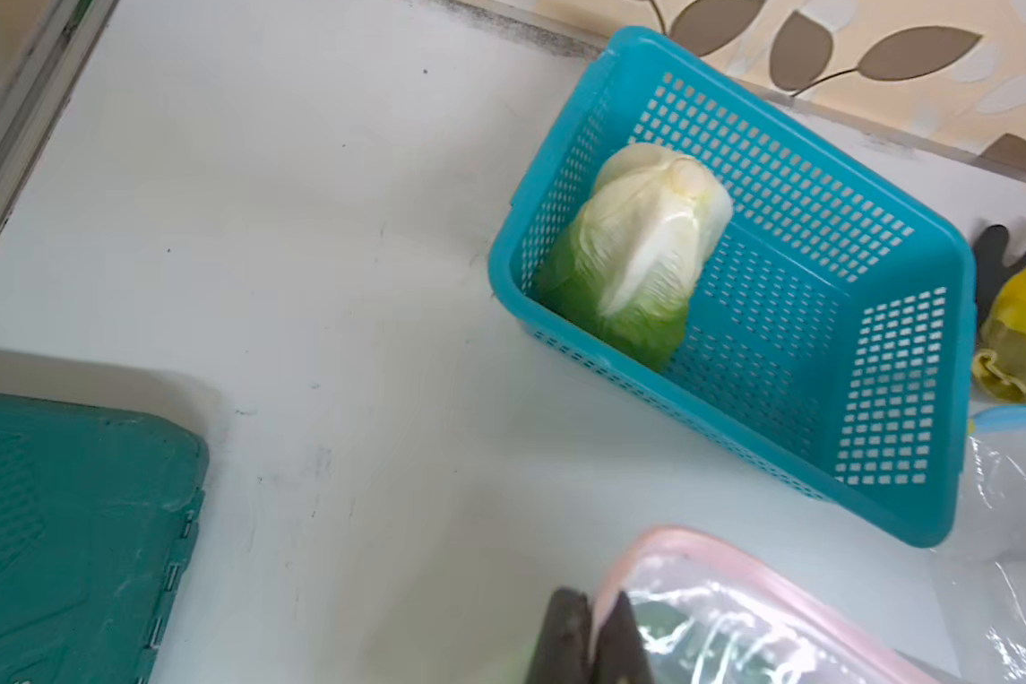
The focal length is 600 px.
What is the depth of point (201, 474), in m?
0.34
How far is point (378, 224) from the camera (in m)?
0.46
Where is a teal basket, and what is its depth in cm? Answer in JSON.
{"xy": [817, 369], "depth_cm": 54.2}
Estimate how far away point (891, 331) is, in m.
0.53
